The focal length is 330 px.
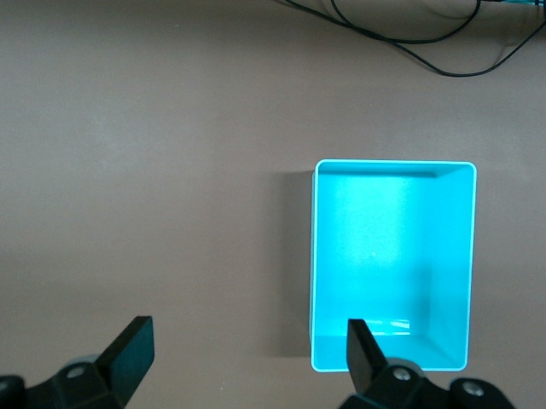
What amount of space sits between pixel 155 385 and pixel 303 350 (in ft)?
0.897

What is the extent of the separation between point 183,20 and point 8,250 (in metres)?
0.506

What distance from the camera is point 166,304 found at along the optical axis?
585 mm

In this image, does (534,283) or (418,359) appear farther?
(534,283)

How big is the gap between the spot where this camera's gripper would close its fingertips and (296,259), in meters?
0.428

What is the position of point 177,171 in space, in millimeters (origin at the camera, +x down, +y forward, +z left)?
(-60, 577, 171)

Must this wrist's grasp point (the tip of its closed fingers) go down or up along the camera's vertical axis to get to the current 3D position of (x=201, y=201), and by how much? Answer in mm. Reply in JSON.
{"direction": "up", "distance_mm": 67}

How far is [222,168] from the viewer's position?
0.578 metres

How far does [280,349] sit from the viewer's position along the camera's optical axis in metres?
0.593

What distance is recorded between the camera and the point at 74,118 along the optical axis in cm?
56.9

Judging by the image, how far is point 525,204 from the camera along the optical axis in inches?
23.40

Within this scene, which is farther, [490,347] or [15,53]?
[490,347]

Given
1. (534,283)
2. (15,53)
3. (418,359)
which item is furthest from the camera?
(534,283)

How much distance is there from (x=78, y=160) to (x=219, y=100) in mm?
267

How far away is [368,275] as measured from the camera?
589mm

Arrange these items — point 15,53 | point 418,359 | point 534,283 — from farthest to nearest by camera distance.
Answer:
1. point 534,283
2. point 15,53
3. point 418,359

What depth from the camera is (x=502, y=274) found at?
0.598 meters

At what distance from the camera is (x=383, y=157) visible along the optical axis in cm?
58.5

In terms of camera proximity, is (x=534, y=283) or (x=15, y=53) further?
(x=534, y=283)

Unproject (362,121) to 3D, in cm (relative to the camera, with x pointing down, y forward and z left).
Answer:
(-14.9, 58.2, -15.4)

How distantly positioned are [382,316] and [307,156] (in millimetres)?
318

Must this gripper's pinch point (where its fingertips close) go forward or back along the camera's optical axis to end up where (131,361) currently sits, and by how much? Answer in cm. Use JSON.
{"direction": "back", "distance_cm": 3.7}

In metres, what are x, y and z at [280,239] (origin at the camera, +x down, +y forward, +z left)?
(0.060, 0.585, -0.009)

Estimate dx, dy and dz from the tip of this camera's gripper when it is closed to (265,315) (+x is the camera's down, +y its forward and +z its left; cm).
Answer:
(13.7, 42.6, 0.6)

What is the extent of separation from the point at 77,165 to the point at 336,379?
60.0cm

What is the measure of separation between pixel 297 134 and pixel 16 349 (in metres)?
0.627

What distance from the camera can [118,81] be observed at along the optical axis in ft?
1.865
